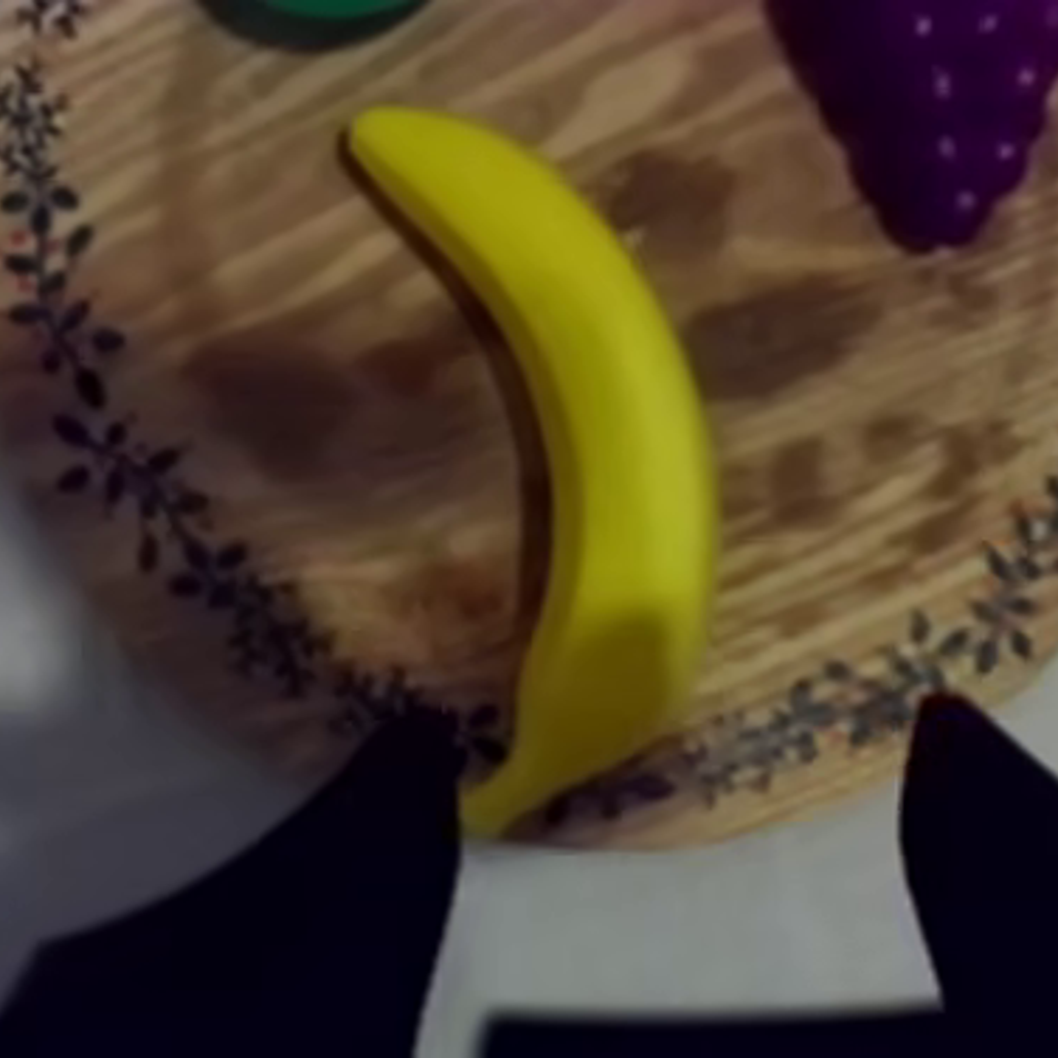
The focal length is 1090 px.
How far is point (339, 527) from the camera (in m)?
0.241
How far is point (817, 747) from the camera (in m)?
0.265
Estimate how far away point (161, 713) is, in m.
0.237
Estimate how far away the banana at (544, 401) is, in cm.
23.6
